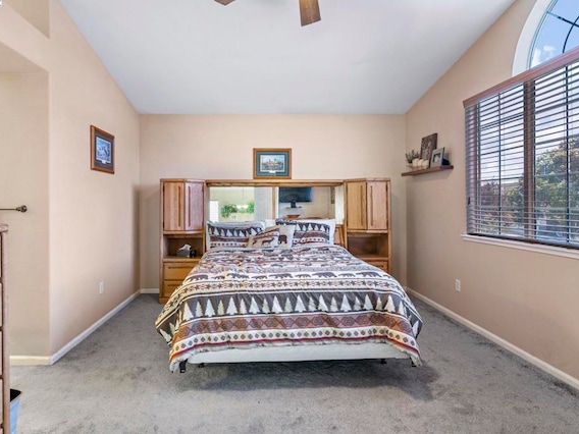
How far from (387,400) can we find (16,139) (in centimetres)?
325

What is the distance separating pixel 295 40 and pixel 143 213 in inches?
118

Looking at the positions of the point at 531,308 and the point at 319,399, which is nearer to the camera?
the point at 319,399

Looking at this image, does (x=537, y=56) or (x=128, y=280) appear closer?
(x=537, y=56)

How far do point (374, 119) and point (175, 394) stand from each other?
4.07m

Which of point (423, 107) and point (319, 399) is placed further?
point (423, 107)

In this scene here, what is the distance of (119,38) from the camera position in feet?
9.99

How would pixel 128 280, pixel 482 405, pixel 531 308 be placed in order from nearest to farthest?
pixel 482 405 → pixel 531 308 → pixel 128 280

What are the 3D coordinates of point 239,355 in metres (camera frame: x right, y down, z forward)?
(-0.34, 0.92, 2.13)

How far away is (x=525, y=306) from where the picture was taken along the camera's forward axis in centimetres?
253

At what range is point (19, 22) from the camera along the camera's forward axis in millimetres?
2203

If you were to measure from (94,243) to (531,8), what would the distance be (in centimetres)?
438

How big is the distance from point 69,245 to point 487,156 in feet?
12.7

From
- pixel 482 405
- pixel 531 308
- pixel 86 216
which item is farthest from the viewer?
pixel 86 216

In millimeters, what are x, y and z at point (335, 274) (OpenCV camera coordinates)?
(336, 417, 2313)

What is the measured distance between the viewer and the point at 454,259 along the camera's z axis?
3453 mm

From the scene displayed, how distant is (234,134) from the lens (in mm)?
4477

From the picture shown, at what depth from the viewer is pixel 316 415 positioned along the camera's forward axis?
6.06 ft

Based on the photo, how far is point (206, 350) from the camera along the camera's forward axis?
6.84ft

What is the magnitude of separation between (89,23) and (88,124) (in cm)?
89

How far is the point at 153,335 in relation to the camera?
118 inches

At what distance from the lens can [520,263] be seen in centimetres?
259

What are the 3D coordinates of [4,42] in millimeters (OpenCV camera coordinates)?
(-1851, -1136, 2076)
